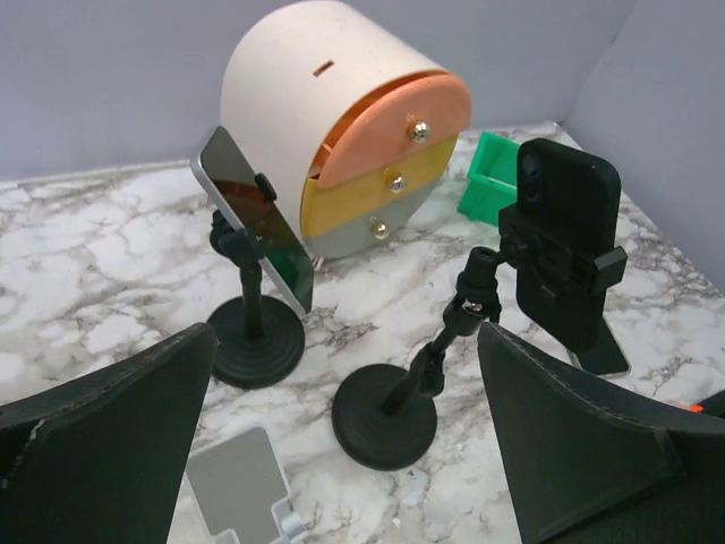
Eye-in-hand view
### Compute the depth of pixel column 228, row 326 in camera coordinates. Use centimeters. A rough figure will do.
48 centimeters

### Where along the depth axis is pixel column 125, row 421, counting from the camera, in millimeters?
94 millimeters

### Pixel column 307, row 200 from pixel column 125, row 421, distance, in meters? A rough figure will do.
0.35 meters

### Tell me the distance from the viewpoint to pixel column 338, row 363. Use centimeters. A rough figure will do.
50 centimeters

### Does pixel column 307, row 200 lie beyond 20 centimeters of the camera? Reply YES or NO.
YES

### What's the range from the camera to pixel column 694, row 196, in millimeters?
725 millimeters

